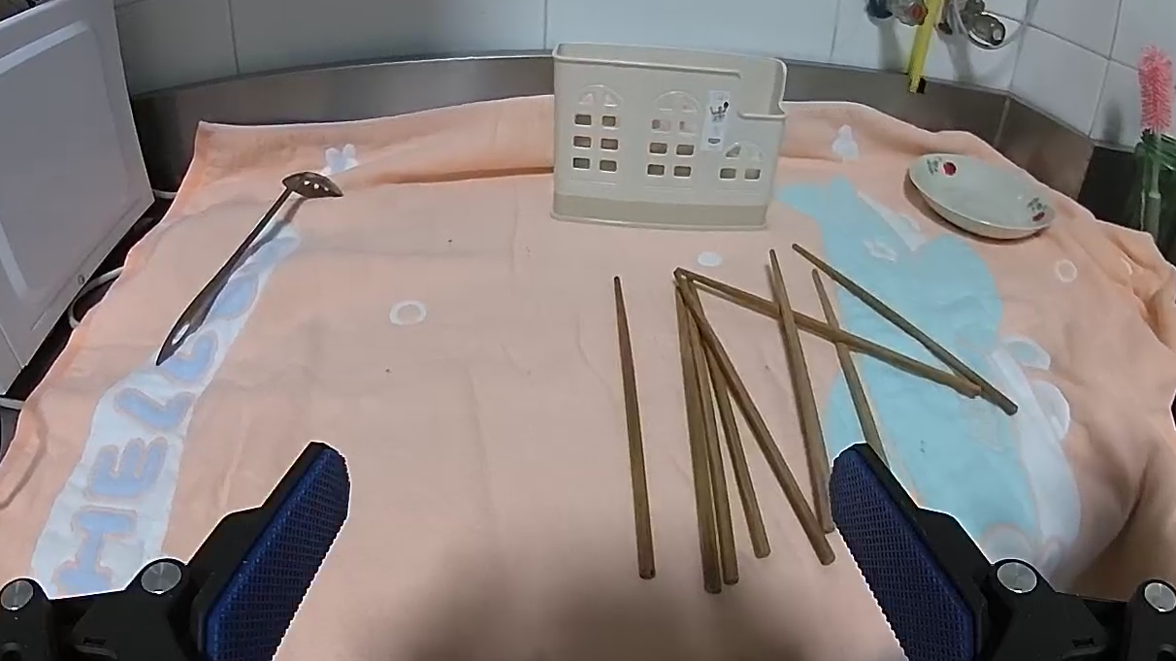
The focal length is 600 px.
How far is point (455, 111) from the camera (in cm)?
56.5
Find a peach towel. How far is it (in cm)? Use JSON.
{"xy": [439, 353], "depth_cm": 36.5}
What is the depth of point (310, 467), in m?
0.093
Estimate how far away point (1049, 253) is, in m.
0.492
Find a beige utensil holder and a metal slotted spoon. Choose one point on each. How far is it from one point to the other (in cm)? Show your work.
Beige utensil holder: pixel (667, 145), depth: about 47.3 cm
Metal slotted spoon: pixel (245, 256), depth: about 42.3 cm
Gap across the image: about 35.1 cm
Depth gap = 47.3 - 42.3 = 5.0 cm
Total distance = sqrt(gap across the image^2 + depth gap^2) = sqrt(35.1^2 + 5.0^2) = 35.5 cm
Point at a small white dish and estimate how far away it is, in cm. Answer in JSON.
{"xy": [977, 198], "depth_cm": 59.6}
